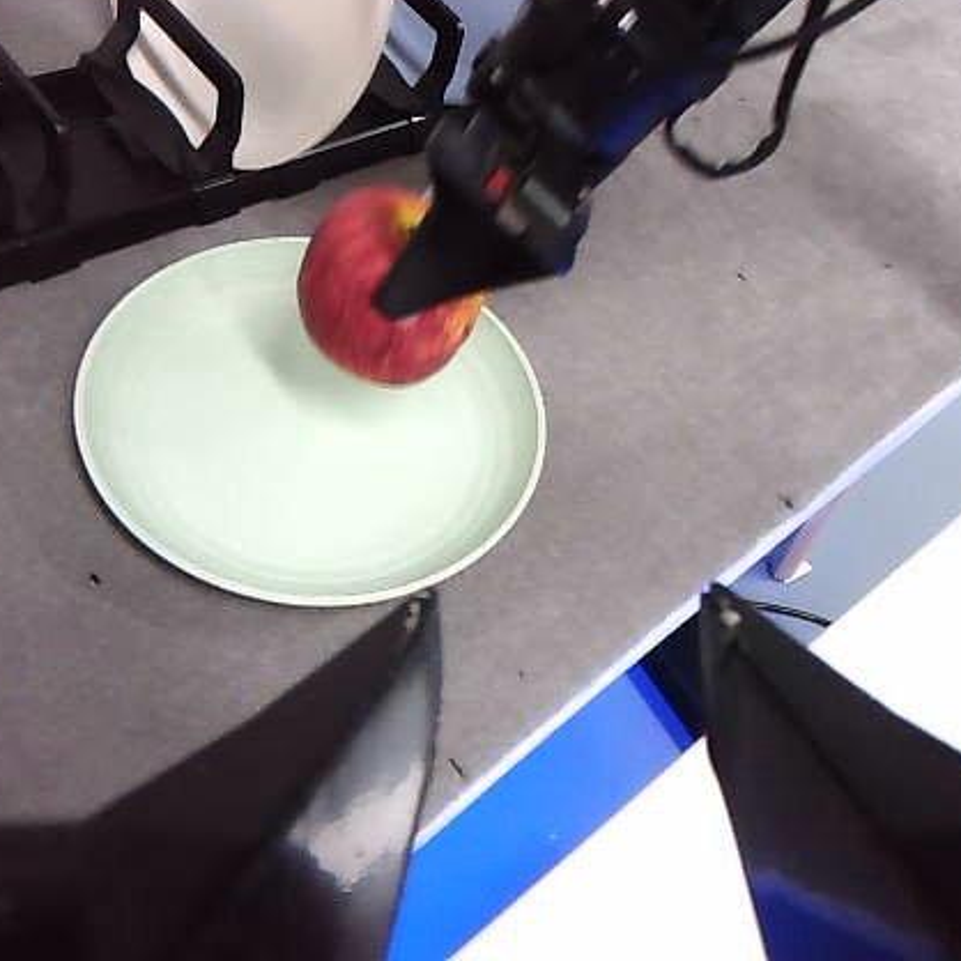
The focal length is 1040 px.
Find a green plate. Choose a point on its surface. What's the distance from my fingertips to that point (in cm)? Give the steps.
Where the fingertips would meet: pixel (570, 621), depth ≈ 13.3 cm
Green plate: pixel (258, 481), depth ≈ 44.8 cm
Forward = object depth - fingertip depth = 44.8 - 13.3 = 31.5 cm
Right of the fingertips ≈ -13.4 cm
Down from the fingertips ≈ 0.4 cm
Distance = √(forward² + right² + down²) = √(31.5² + (-13.4)² + 0.4²) = 34.2 cm
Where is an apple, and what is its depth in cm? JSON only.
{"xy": [346, 290], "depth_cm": 41.7}
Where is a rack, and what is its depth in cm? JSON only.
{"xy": [26, 182], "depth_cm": 49.5}
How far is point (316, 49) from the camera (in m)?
0.51
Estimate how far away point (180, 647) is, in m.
0.40
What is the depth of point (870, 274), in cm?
66.2
